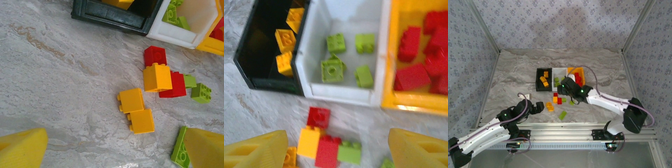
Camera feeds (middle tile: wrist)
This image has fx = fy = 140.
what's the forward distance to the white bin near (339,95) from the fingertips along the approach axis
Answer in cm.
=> 11.1 centimeters.
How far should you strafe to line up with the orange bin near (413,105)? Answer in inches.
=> Just about 4.0 inches right.
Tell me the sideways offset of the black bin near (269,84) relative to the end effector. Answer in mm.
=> My estimate is 120 millimeters left.
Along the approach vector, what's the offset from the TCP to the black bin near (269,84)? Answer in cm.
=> About 15.2 centimeters.
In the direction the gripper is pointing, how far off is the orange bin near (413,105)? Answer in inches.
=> 3.2 inches from the fingertips.
